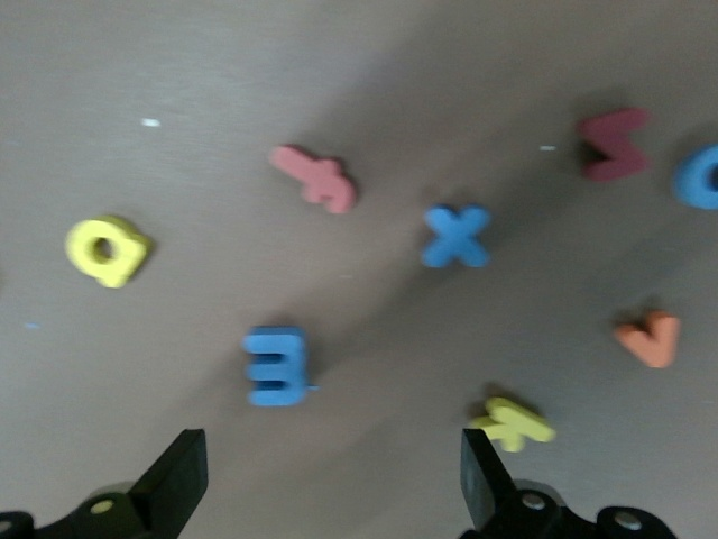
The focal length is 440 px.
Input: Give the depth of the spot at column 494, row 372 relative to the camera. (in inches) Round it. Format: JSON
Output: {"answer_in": 8}
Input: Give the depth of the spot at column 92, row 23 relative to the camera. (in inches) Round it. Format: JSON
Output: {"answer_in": 6}
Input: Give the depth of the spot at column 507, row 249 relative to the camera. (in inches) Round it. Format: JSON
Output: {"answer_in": 7}
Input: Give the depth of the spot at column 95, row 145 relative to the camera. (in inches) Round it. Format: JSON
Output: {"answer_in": 7}
